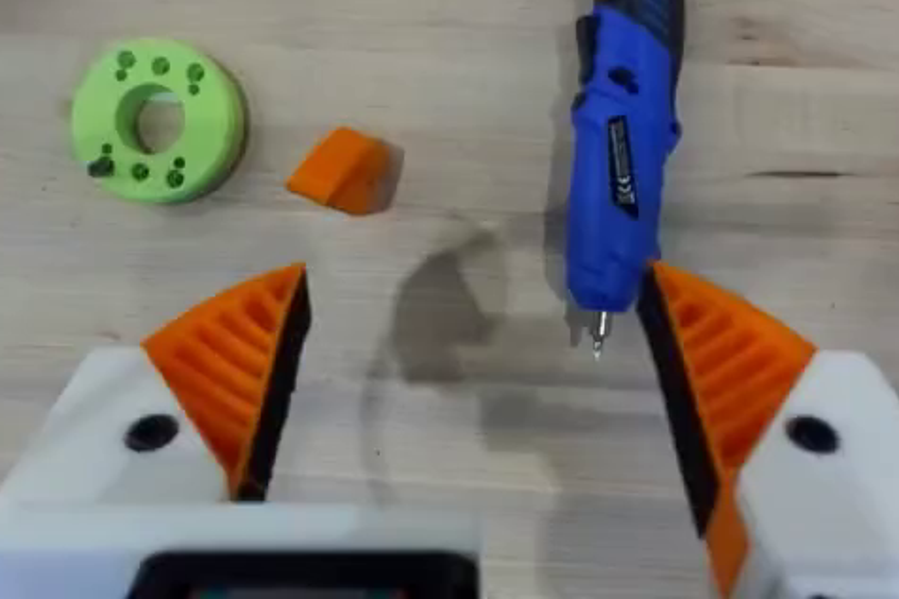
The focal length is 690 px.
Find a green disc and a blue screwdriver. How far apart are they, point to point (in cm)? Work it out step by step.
Green disc: at (148, 68), depth: about 36.7 cm
Blue screwdriver: at (631, 31), depth: about 34.2 cm
Gap across the image: about 25.1 cm
Depth gap = 36.7 - 34.2 = 2.5 cm
Total distance = sqrt(gap across the image^2 + depth gap^2) = sqrt(25.1^2 + 2.5^2) = 25.2 cm
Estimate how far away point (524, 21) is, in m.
0.38
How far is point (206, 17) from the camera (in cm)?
38.8
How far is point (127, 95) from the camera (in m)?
0.37
